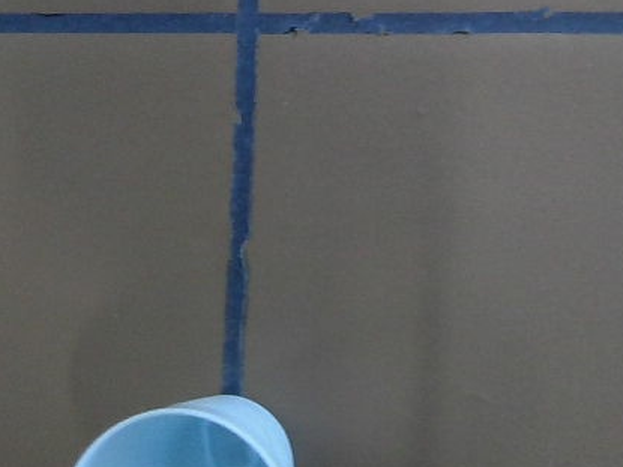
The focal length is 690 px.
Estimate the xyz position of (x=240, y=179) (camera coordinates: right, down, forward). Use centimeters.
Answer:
(-3.2, -2.5, 31.4)

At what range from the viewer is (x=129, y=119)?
0.320 m

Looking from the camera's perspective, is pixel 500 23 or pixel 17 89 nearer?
pixel 500 23

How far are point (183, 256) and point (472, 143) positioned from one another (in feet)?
0.454

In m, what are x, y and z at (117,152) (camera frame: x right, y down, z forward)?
(-0.090, -0.038, 0.320)

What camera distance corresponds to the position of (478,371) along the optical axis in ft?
0.987

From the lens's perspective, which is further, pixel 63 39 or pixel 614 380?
pixel 63 39

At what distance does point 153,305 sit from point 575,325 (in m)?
0.184

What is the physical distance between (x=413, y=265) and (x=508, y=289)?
42 mm

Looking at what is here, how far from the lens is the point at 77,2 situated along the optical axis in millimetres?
325

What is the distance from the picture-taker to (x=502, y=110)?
0.305m

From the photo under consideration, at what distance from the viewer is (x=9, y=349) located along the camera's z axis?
12.63 inches

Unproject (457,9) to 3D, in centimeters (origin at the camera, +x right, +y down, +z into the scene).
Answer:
(6.6, -10.1, 30.8)

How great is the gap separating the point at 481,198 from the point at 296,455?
13.8cm

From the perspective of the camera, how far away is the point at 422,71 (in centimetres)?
30.9

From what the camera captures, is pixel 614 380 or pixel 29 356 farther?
pixel 29 356

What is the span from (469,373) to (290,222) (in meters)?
0.101

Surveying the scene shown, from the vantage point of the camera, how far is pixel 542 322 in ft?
0.982

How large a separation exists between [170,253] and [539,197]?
0.543 ft

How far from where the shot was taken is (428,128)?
30.7cm

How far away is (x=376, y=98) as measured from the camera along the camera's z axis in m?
0.310
